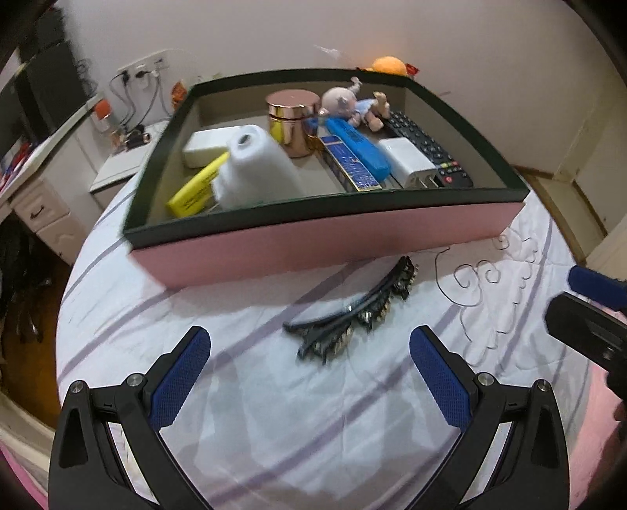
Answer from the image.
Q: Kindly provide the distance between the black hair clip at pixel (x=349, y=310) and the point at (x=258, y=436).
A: 8.8 centimeters
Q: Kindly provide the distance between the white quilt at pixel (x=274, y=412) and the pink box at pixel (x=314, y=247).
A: 9.3 centimeters
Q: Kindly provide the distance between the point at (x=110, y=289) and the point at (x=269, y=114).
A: 19.1 centimeters
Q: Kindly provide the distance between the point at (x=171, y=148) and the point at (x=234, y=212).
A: 12.1 centimeters
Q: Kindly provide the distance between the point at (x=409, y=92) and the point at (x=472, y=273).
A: 25.4 centimeters
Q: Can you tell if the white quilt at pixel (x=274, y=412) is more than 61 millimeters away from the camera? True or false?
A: True
